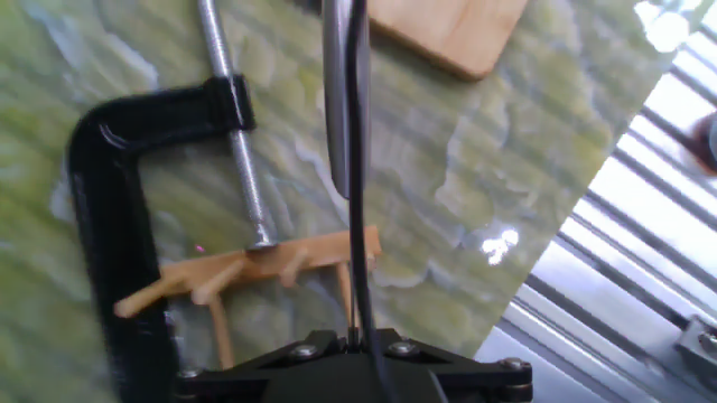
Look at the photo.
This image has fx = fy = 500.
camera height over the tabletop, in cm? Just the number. 38.0
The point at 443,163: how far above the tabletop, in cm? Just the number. 0.0
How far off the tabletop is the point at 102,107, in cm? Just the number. 1.7
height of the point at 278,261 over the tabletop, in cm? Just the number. 1.9
